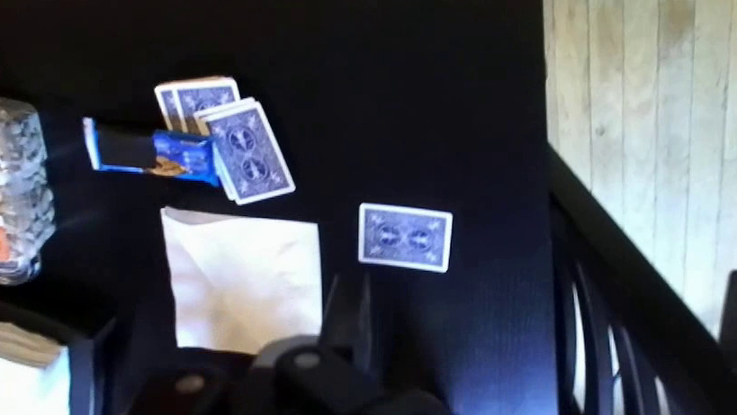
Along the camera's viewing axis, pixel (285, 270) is 688 millimeters out.
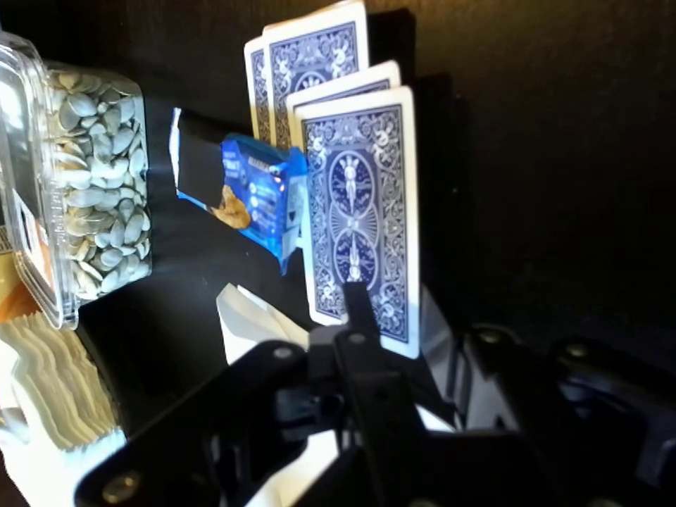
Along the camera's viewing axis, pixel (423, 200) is 190 millimeters out.
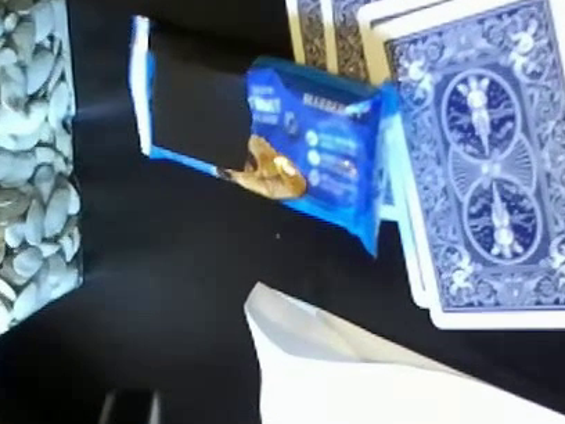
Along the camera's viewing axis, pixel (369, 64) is 309 millimeters out.
